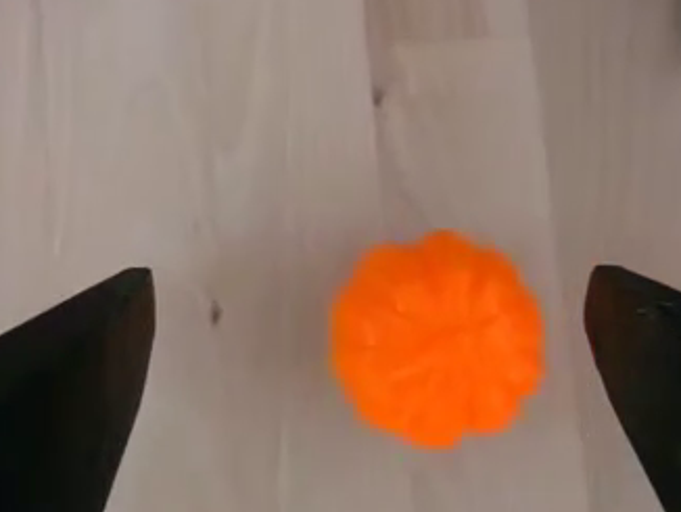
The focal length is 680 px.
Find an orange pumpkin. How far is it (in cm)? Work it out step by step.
Pixel: (435, 337)
Endpoints: (412, 243), (462, 437)
Apparent size = sqrt((462 - 412)**2 + (437 - 243)**2) = 200 px
Physical size ~ 4.7 cm
Distance = focal length * physical size / apparent size = 680 * 4.7 / 200 = 16.0 cm
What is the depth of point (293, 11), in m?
0.20
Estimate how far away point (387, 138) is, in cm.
19.2
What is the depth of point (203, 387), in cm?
18.7
